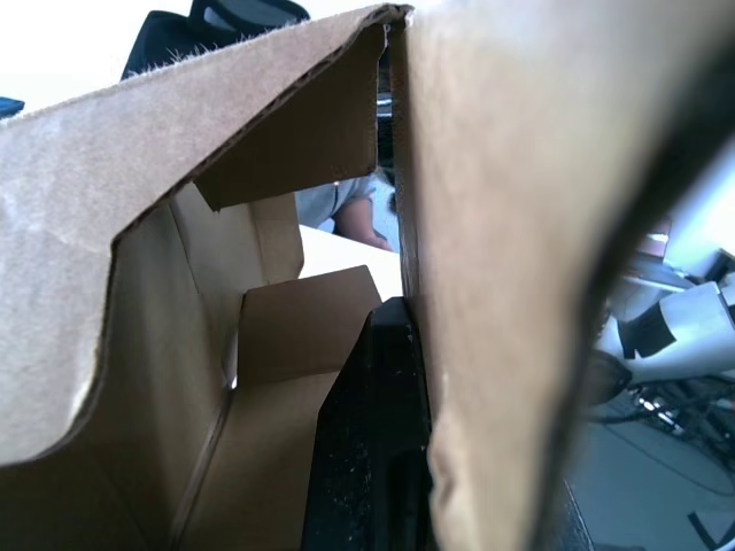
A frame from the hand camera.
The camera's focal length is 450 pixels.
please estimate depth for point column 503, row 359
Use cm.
~5.2 cm
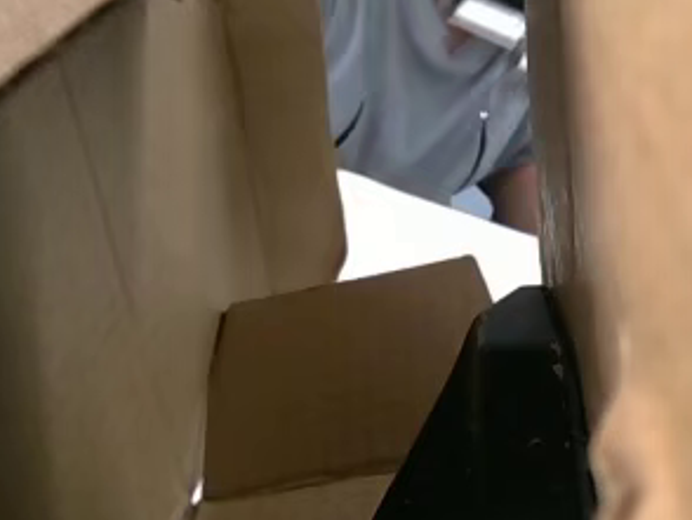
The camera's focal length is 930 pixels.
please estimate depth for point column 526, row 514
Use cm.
~6.3 cm
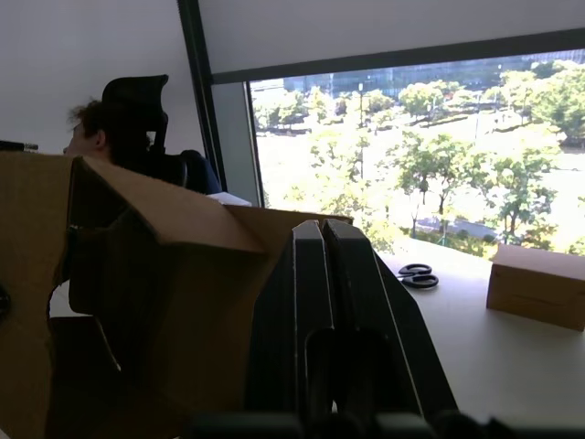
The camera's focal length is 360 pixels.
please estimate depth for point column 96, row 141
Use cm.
~92.7 cm
